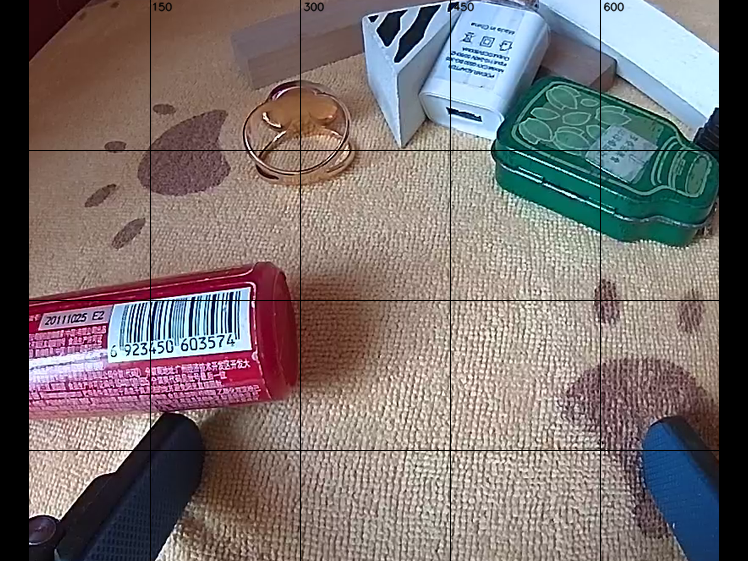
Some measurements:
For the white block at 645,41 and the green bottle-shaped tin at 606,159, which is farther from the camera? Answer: The white block
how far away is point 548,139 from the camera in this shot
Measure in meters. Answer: 0.135 m
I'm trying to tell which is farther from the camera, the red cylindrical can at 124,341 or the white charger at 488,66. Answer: The white charger
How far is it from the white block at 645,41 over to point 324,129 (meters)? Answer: 0.122 m
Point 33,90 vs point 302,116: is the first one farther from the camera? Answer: Yes
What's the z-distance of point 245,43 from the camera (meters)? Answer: 0.187 m
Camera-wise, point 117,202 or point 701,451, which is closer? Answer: Point 701,451
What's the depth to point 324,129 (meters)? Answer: 0.168 m
